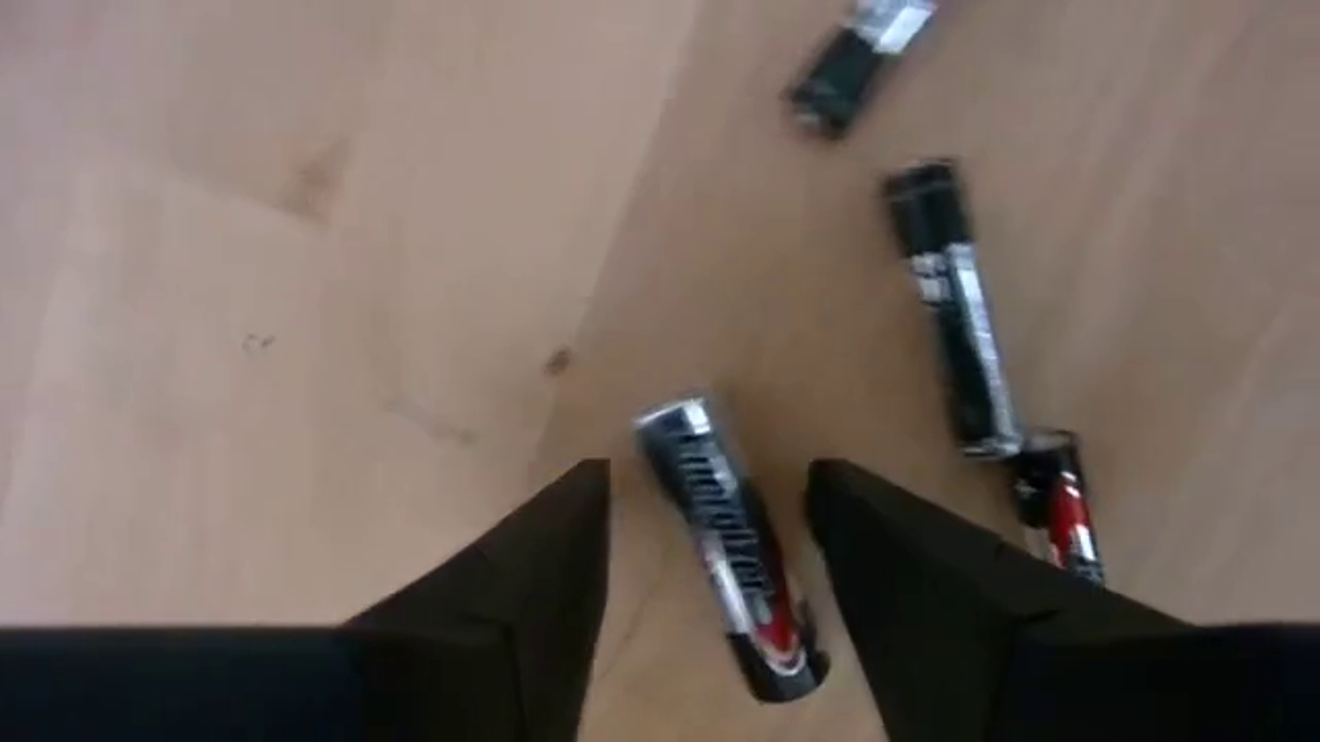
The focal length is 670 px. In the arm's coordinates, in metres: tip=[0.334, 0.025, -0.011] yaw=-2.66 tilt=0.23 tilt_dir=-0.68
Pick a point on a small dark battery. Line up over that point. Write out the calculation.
Small dark battery: at (922, 188)
Where the gripper would land: (727, 494)
Gap right in the picture ≈ 0.025 m
Gap up in the picture ≈ 0.046 m
Picture right, in the arm's axes = (cos(yaw), sin(yaw)) = (cos(-2.66), sin(-2.66)) = (-0.886, -0.463)
Picture up, in the arm's axes = (-sin(yaw), cos(yaw)) = (0.463, -0.886)
Move = gap right × picture right + gap up × picture up = 0.025 × (-0.886, -0.463) + 0.046 × (0.463, -0.886) = (-0.001, -0.052) m
Goal = tip + move = (0.334, 0.025) + (-0.001, -0.052) = (0.333, -0.027) m
Distance to move = √((-0.001)² + (-0.052)²) = 0.052 m
Lined up before moving (within 0.02 m)? 0.052 ≥ 0.02, so no
